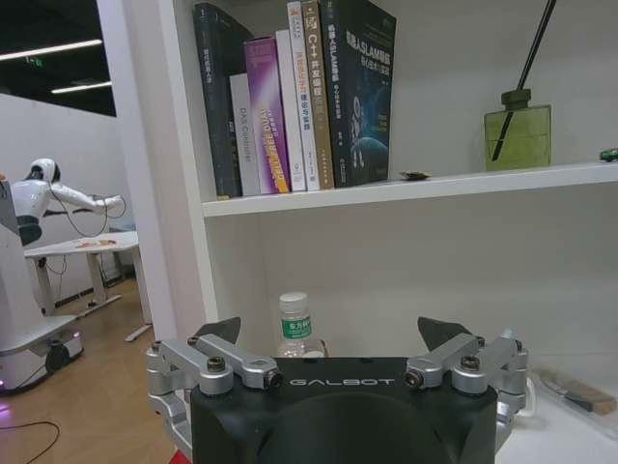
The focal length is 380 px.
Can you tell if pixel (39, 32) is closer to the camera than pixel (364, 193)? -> nope
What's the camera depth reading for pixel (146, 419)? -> 6.0 feet
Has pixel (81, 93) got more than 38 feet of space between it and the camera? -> nope
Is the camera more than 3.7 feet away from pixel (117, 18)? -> nope
